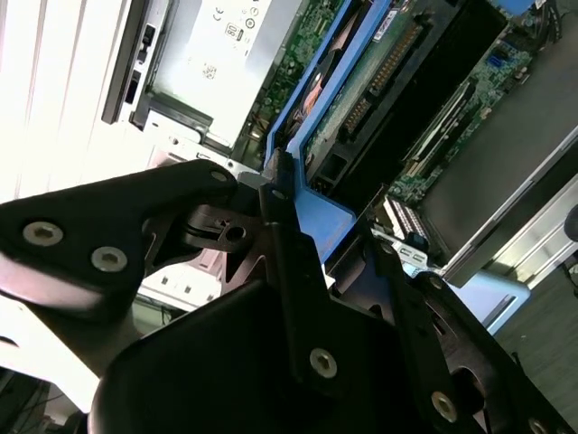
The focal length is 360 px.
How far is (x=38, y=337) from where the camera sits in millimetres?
65

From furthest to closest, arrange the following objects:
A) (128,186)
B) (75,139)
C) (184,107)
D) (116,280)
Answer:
(75,139) > (184,107) > (128,186) > (116,280)

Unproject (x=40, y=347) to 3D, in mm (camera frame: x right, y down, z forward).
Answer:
(-47, 25, 67)

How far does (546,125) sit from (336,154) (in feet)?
0.94

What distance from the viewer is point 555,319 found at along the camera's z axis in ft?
5.67

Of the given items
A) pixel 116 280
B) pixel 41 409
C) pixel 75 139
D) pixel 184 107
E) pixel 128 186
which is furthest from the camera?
pixel 41 409

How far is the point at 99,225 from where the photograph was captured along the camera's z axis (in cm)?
7.3

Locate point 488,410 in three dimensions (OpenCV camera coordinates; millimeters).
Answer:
(50, 49, 87)

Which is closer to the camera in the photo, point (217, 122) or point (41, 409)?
point (217, 122)

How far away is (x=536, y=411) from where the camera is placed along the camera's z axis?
0.277 feet

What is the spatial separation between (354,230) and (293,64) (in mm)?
304

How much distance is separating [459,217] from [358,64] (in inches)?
11.35

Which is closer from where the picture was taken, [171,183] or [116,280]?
[116,280]

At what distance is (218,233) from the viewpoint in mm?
106

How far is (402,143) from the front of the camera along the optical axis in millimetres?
128

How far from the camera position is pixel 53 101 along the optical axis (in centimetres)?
43.8

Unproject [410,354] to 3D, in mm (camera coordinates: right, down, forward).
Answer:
(27, 31, 78)

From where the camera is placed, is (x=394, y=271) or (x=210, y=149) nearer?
(x=394, y=271)

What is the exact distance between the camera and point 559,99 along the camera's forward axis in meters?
0.32

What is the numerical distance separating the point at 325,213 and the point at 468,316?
57 millimetres

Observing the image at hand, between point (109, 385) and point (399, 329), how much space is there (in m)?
0.06

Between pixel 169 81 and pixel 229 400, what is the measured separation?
0.27m

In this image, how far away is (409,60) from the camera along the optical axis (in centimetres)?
11.7
